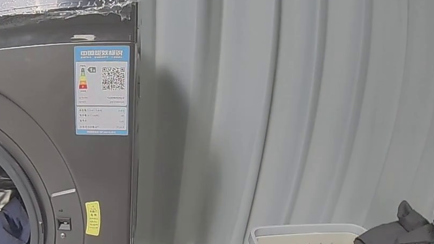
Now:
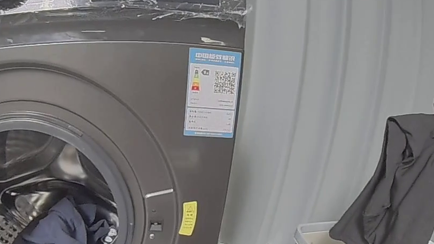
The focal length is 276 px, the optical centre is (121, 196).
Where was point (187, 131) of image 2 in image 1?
[79, 130]
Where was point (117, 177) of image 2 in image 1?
[22, 177]
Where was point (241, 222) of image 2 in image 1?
[213, 225]
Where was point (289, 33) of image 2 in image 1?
[256, 28]
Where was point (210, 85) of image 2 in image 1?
[98, 82]
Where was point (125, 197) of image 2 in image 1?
[31, 196]
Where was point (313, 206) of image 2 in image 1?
[288, 208]
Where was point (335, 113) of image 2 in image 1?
[309, 110]
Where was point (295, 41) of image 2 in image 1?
[262, 35]
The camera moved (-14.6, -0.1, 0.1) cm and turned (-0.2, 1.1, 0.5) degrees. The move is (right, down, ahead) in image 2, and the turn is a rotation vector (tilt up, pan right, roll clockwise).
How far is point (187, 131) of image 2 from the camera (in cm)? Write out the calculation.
In image 1: (79, 130)
Lens distortion: small
With the camera's turn undone = (79, 130) rotated by (0.2, -1.1, -0.5) degrees = (73, 129)
Parallax in x = 73 - 187 = -114 px
Pixels from centre = 73 - 121 = -48 px
Depth = (focal length * move right - pixels from centre * move ahead) / parallax = (276 * (-14.6) - (-48) * 0.1) / (-114) = (-4029.6 - (-4.8)) / (-114) = -4024.8 / (-114) = 35.3 cm
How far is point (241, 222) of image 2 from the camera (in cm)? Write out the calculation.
In image 1: (213, 225)
Lens distortion: too large to triangulate
Depth by eye: about 106.8 cm
